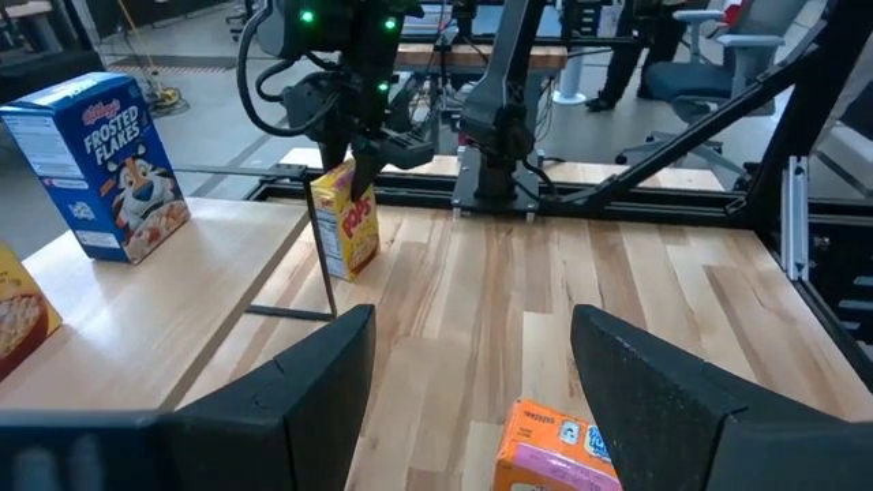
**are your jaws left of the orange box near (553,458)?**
Yes.

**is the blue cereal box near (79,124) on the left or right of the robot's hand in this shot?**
Left.

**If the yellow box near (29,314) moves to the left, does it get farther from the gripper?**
Yes.

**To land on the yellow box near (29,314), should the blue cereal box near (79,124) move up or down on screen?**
Down.

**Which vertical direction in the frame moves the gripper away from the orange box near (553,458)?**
Up.

